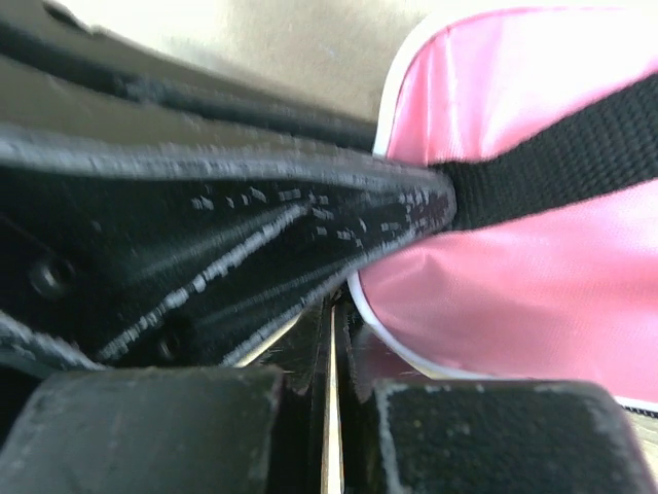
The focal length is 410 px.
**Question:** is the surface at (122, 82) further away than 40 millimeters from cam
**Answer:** yes

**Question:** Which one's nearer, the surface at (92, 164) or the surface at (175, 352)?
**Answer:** the surface at (92, 164)

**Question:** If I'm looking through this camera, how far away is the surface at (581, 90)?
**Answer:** 80 millimeters

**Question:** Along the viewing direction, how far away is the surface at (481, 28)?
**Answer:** 81 millimeters

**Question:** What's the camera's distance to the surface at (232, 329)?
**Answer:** 90 millimeters

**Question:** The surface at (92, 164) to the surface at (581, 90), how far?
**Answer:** 88 millimeters

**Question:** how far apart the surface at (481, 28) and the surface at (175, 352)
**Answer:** 92 millimeters

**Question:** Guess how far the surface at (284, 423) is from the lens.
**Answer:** 39 millimeters

